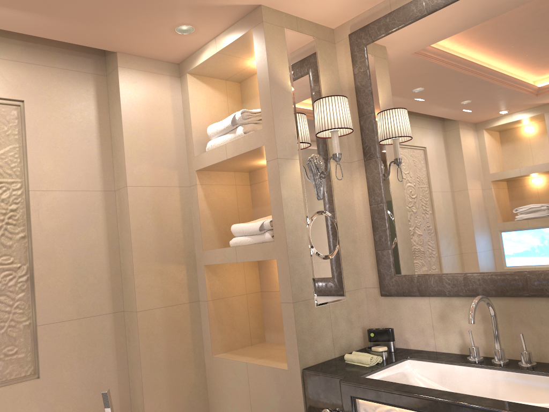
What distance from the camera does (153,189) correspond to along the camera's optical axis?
8.33 ft

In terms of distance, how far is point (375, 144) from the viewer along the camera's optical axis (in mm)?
2288

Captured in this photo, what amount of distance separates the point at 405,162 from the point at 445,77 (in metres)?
0.40

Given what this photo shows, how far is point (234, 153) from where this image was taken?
2.36 meters

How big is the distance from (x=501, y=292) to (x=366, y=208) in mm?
749

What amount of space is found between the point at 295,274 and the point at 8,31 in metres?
1.82

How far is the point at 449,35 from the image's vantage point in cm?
201

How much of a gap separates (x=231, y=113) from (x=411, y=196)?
1240 mm

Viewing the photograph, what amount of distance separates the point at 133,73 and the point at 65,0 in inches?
23.5

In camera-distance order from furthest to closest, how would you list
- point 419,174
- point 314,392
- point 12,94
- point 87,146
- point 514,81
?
point 87,146 → point 12,94 → point 419,174 → point 314,392 → point 514,81

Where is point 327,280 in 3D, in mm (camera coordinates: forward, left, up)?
(2213, -246, -348)

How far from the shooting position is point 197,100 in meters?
2.72

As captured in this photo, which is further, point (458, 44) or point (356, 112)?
point (356, 112)

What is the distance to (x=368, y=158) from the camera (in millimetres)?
2311

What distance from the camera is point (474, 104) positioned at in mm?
1931

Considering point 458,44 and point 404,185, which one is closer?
point 458,44

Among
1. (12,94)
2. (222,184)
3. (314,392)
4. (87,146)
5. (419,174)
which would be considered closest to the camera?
(314,392)

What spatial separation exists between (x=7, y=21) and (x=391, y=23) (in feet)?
5.66

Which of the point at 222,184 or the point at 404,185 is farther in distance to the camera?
the point at 222,184

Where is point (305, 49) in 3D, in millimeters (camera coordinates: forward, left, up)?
(2339, -154, 769)

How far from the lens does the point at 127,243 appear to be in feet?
8.06

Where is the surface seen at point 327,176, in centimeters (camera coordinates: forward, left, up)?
(222, -25, 14)

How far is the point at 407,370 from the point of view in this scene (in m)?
2.02
